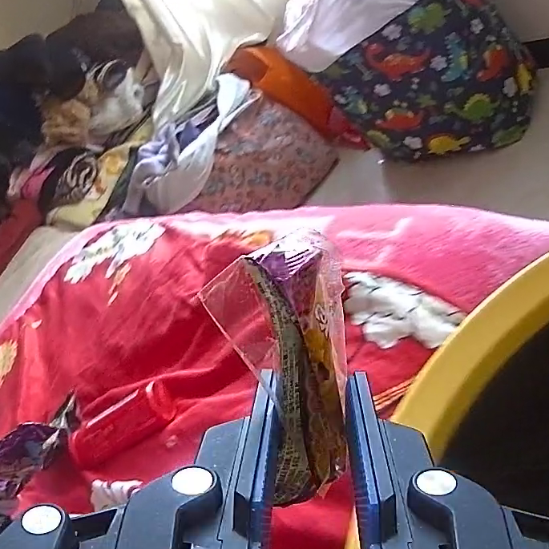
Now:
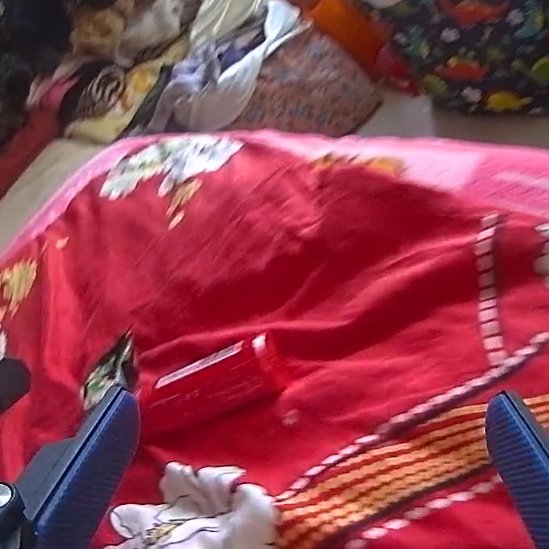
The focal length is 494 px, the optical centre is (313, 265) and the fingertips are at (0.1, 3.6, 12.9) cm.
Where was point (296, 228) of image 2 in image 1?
[187, 298]
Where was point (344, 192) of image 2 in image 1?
[222, 264]
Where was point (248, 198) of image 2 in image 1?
[157, 277]
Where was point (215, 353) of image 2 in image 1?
[123, 400]
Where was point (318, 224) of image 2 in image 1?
[201, 293]
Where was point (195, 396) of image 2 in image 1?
[109, 432]
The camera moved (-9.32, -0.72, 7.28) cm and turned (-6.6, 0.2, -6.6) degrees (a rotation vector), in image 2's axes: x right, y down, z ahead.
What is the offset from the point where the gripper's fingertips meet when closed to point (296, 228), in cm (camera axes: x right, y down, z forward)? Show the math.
Same point in image 1: (187, 298)
Lens distortion: small
Without the rotation = (187, 298) rotated by (6.6, -0.2, 6.6) degrees = (185, 226)
Disparity in x = 185 - 296 = -111 px
Pixels from centre = 185 - 313 = -128 px
Depth = (focal length * move right - pixels from centre * move ahead) / disparity = (494 * (-9.32) - (-128) * 7.28) / (-111) = (-4604.08 - (-931.84)) / (-111) = -3672.24 / (-111) = 33.1 cm
Right of the camera = (x - centre x) * depth / focal length = (296 - 313) * 33.1 / 494 = -1.1 cm
Down from the camera = (y - centre y) * depth / focal length = (228 - 265) * 33.1 / 494 = -2.5 cm
Offset = (right, down, depth) - fingertips = (-1.1, -2.5, 33.1) - (0.1, 3.6, 12.9) = (-1.2, -6.1, 20.2) cm
Would closing now pinch that exact spot? no
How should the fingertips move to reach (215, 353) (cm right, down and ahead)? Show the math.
Same point in image 1: (123, 400)
Lens distortion: too large to triangulate
Estimated depth ≈ 26.7 cm
Right of the camera ≈ -5.4 cm
Down from the camera ≈ 4.9 cm
Offset = (right, down, depth) - fingertips = (-5.4, 4.9, 26.7) - (0.1, 3.6, 12.9) = (-5.5, 1.3, 13.8) cm
Would closing now pinch that exact spot? no
